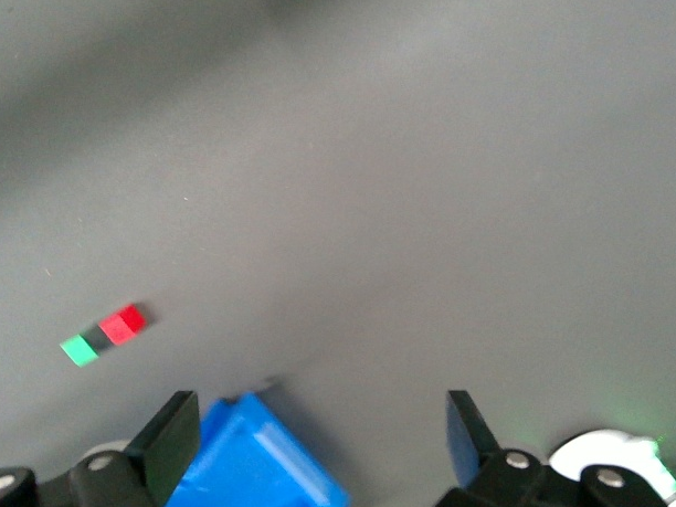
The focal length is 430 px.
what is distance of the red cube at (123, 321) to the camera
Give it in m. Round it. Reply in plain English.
The camera is 0.59 metres from the red cube at (123, 321).
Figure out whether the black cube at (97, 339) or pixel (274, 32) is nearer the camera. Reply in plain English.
Pixel (274, 32), by the look of it.
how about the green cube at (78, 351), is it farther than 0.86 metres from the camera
Nope
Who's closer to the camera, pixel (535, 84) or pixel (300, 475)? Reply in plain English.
Pretty sure it's pixel (535, 84).
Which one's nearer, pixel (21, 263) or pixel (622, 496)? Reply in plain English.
Pixel (622, 496) sits closer.
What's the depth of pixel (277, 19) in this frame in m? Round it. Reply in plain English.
I'd estimate 0.49 metres.
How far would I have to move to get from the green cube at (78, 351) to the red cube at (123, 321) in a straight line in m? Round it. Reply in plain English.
Roughly 0.10 metres in a straight line.
